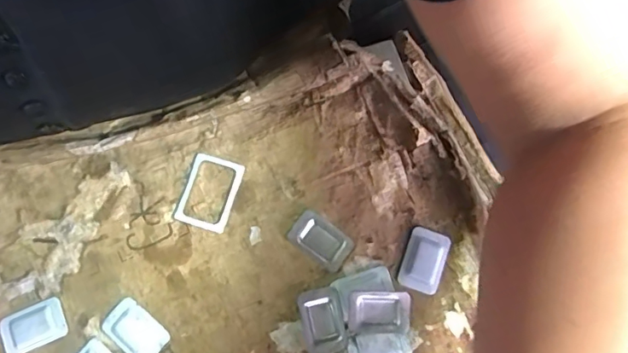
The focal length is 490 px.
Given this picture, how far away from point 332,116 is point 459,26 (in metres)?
0.164

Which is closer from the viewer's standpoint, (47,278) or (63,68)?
(63,68)

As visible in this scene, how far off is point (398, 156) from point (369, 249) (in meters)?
0.066

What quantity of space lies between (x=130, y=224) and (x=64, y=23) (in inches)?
5.78

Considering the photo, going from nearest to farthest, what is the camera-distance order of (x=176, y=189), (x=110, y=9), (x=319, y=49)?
(x=110, y=9), (x=319, y=49), (x=176, y=189)

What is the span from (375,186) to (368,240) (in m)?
0.038

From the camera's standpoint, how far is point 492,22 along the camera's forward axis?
0.174 meters

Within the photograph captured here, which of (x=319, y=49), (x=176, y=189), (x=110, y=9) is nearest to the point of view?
(x=110, y=9)

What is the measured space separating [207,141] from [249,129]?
1.19 inches

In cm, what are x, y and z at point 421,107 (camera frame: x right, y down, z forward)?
(7.3, -4.6, 33.1)

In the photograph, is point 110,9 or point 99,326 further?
point 99,326

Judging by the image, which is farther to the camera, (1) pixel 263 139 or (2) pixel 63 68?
(1) pixel 263 139

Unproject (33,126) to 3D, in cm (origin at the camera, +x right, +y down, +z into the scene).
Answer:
(-15.6, -2.8, 27.5)

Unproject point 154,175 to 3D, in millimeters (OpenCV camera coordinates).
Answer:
(-109, -1, 338)

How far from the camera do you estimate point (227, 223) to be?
1.082 feet

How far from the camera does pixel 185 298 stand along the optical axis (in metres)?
0.319

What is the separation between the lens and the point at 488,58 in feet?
0.605

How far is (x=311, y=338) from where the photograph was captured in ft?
1.031

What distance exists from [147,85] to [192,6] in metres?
0.060

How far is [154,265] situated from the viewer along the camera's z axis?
32.5 centimetres

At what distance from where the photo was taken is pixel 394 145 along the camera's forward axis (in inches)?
13.27

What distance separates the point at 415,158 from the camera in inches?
13.21

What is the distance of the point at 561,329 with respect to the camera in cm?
15.8
